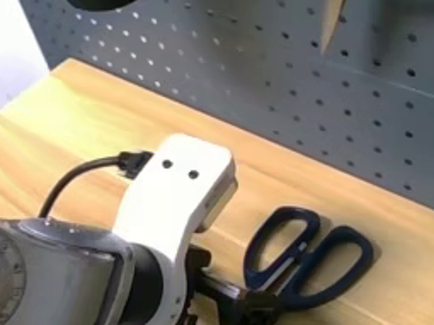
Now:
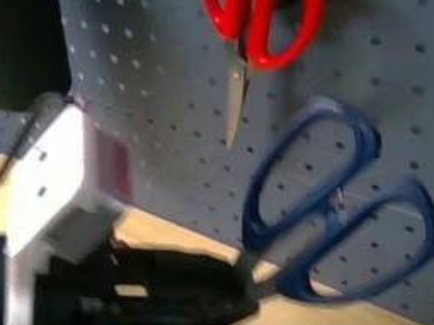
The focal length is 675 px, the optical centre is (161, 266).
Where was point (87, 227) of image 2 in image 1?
moved
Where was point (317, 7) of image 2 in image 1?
out of view
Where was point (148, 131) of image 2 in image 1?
[231, 33]
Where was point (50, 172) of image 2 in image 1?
moved
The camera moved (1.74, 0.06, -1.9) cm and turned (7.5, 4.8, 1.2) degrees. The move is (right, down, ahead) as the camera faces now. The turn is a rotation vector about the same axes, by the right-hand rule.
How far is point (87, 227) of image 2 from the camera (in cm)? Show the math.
Same point in image 1: it moved, so can't triangulate
Depth by eye ≈ 26.9 cm
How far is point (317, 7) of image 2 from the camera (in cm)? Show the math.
Same point in image 1: out of view, so can't triangulate
Depth by eye ≈ 32.9 cm
